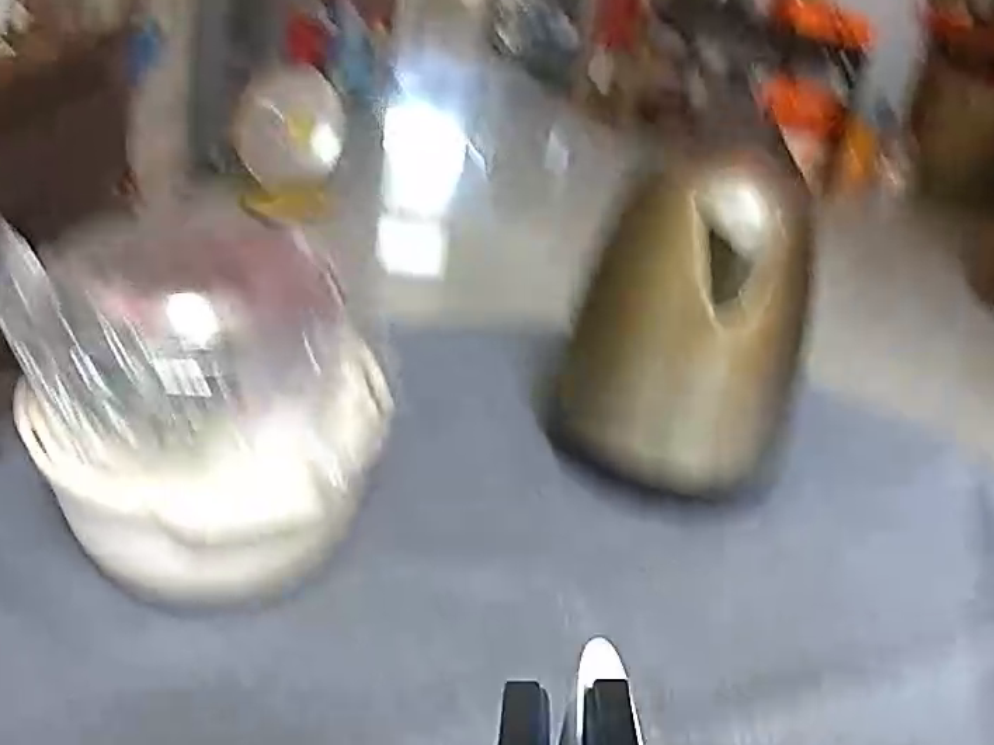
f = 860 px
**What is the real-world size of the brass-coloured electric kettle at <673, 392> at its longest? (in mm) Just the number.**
207

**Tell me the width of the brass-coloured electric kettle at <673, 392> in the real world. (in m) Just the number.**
0.132

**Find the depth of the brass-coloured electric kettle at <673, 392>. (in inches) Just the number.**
18.9

